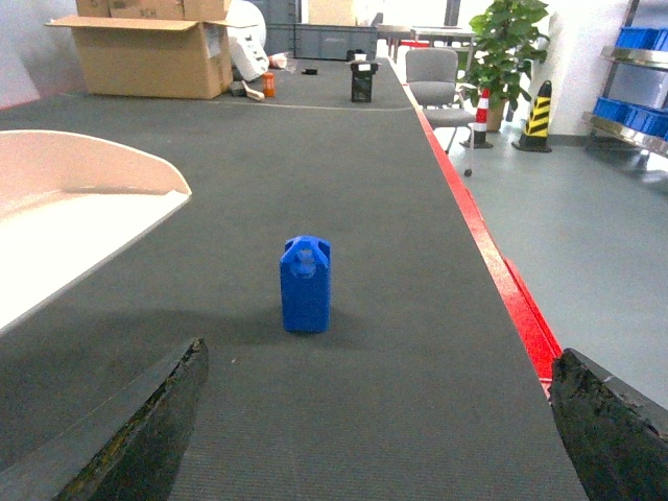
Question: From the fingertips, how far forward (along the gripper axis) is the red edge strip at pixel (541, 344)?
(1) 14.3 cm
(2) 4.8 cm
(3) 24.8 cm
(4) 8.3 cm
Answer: 3

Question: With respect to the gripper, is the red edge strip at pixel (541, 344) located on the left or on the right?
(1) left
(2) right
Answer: 2

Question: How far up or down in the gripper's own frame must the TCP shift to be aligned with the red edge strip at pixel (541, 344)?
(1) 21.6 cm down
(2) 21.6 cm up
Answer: 1

